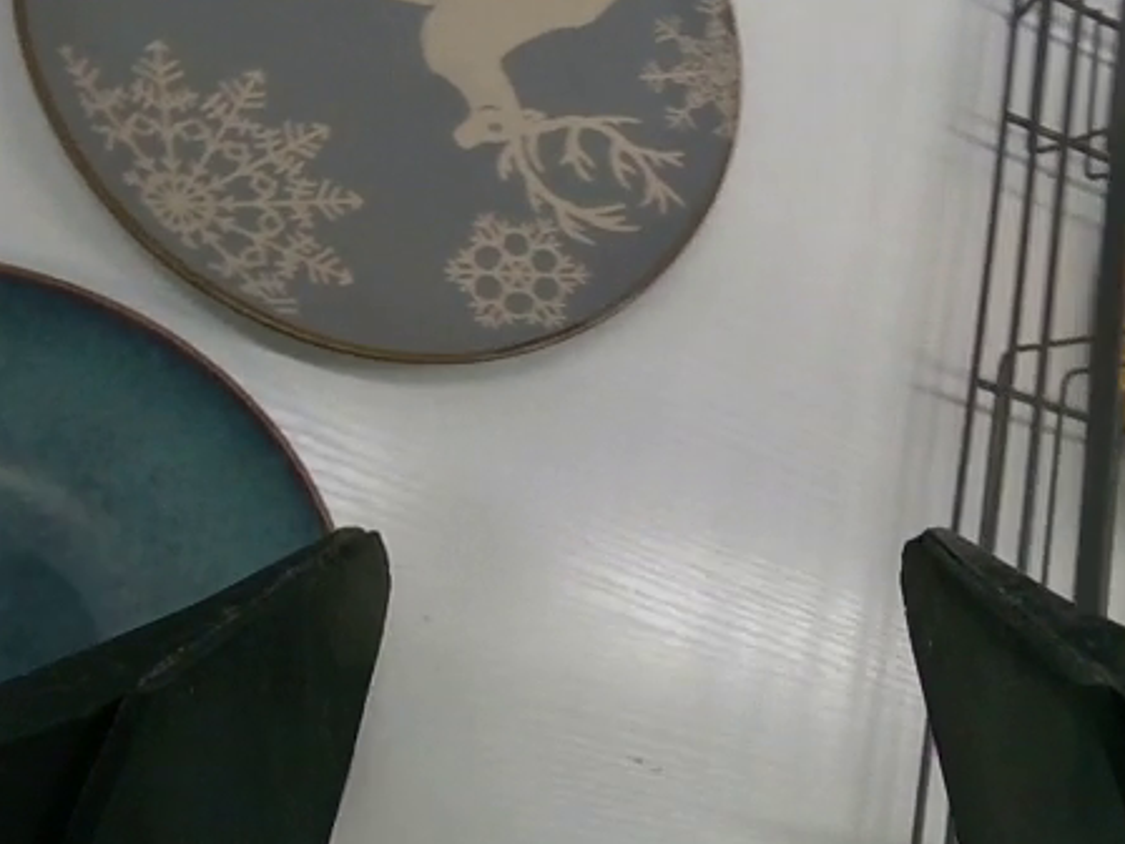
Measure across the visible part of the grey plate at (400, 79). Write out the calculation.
Physical span ≈ 20.7 cm
Edge pixels: (38, 91), (739, 91)
Span in pixels = 739 − 38 = 701 px
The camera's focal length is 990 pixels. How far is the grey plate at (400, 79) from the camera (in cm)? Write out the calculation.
Distance from the camera = focal length × physical span ÷ span in pixels = 990 × 20.7 ÷ 701 = 29.2 cm
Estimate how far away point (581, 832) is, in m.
0.303
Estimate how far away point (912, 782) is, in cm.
34.8
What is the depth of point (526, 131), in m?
0.317
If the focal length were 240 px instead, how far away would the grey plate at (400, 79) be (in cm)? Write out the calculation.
Distance from the camera = focal length × physical span ÷ span in pixels = 240 × 20.7 ÷ 701 = 7.1 cm
